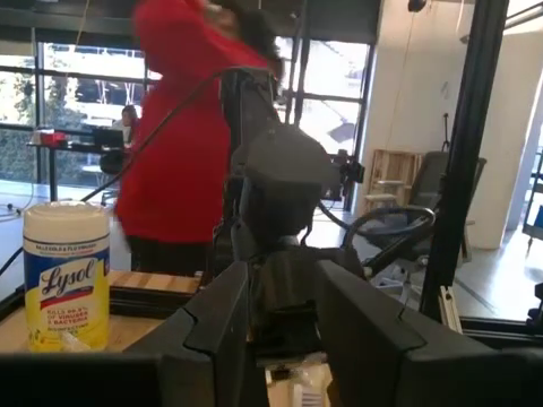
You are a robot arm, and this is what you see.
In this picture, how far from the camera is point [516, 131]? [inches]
159.6
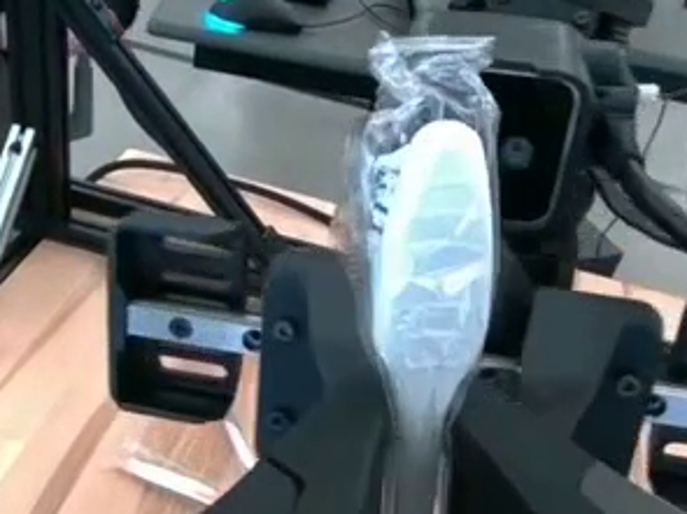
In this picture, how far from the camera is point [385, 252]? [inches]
3.9
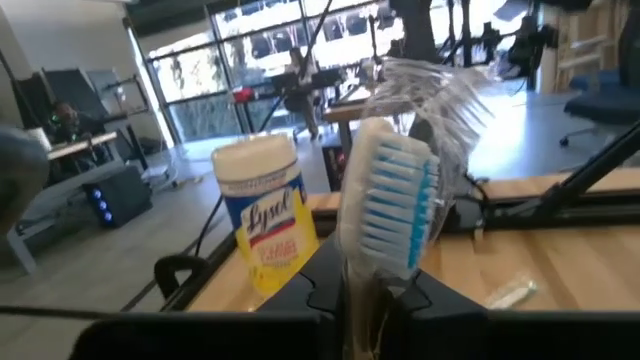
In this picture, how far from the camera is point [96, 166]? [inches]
135.6
